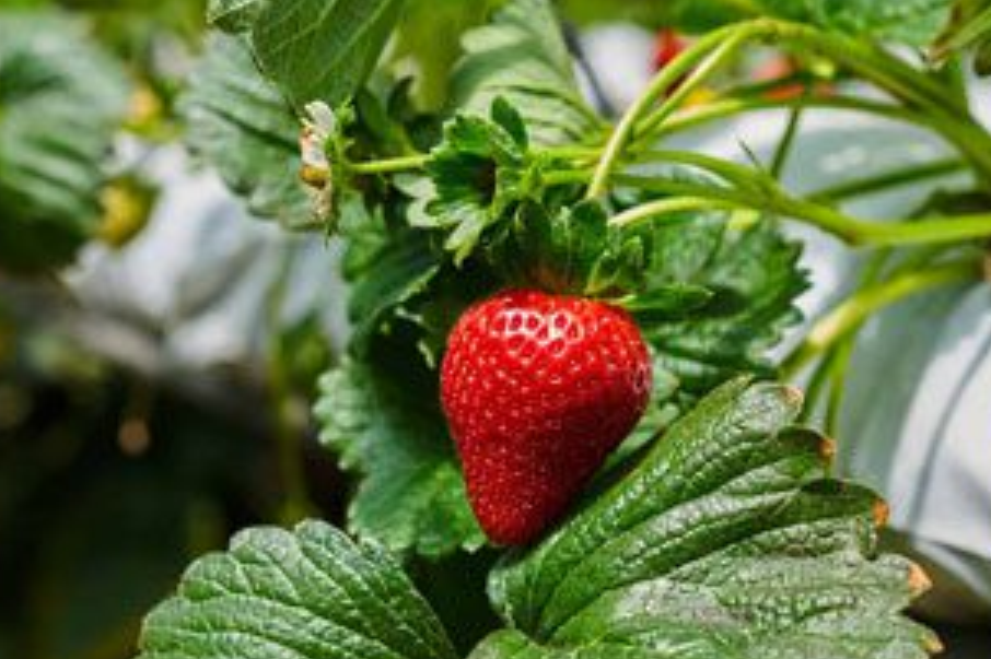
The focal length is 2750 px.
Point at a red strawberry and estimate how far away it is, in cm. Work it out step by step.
Pixel: (539, 401)
Edges: (493, 539), (575, 299)
Size in the image = sqrt((575 - 493)^2 + (539 - 299)^2) = 254 px
True size: about 3.8 cm
Distance = focal length * true size / size in the image = 2750 * 3.8 / 254 = 41.1 cm
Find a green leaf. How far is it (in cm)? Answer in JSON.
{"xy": [18, 126], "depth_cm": 60.4}
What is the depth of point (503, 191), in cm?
40.6
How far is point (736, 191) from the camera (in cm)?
44.6
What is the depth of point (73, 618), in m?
0.90
